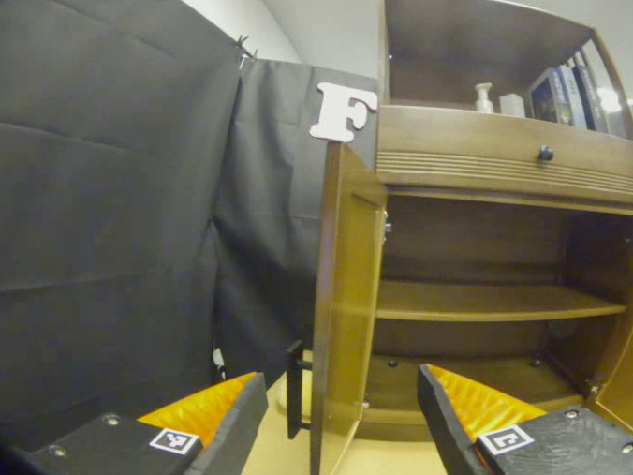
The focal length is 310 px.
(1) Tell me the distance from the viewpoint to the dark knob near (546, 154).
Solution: 39.3 cm
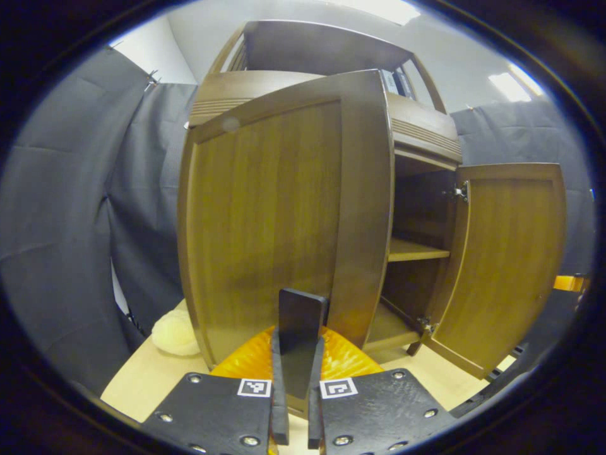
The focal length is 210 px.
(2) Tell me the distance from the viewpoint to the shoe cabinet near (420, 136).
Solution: 33.3 cm
